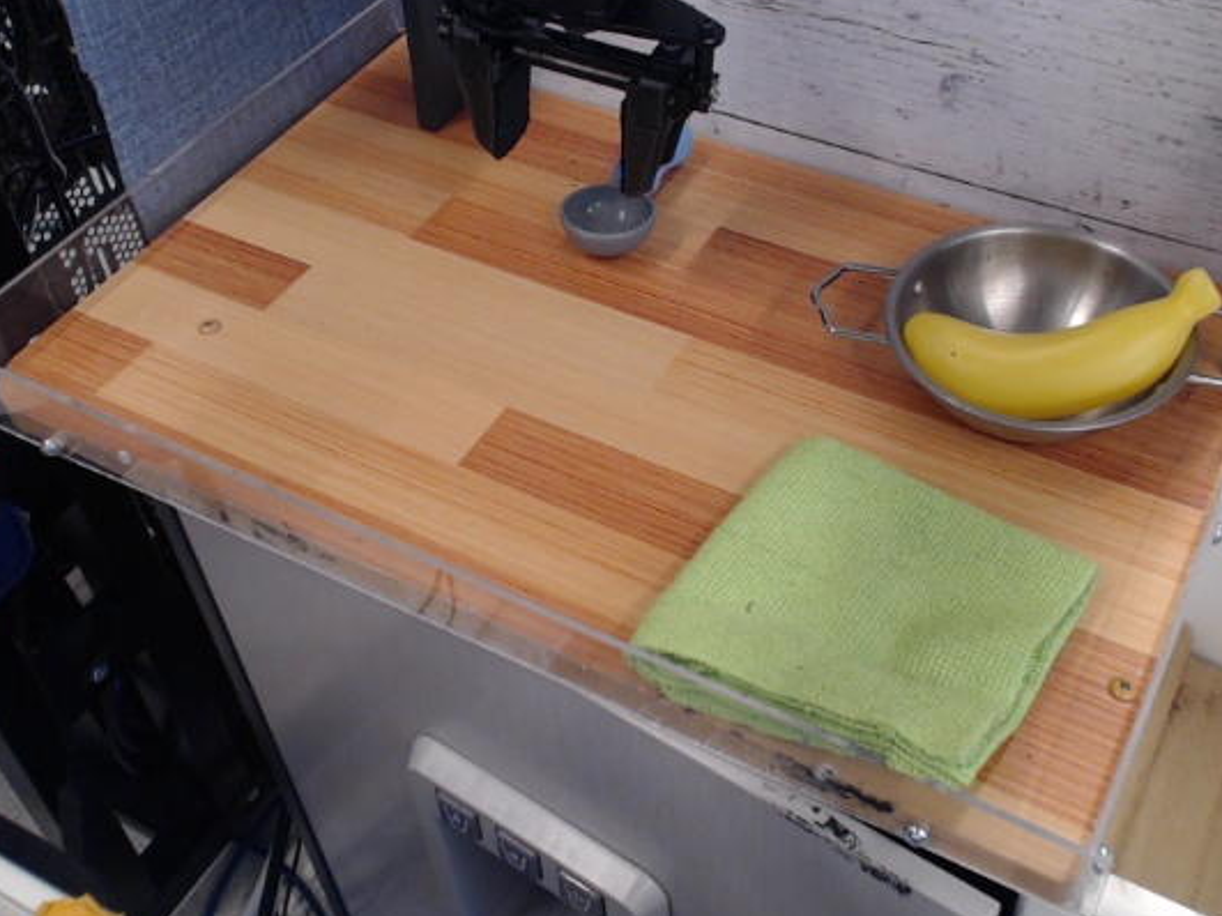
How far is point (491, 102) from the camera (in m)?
0.49
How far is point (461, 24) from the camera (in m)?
0.47
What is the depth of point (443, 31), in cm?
48.7
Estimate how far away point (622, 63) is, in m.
0.47
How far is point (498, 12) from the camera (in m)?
0.48
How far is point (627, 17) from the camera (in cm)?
45.5
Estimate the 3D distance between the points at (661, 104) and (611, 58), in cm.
2.7
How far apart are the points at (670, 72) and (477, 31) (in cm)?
6.8
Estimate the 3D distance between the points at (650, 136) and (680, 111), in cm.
1.5
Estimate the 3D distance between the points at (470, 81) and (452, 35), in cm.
1.8
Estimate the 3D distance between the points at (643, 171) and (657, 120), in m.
0.02
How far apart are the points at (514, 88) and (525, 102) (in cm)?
1.4
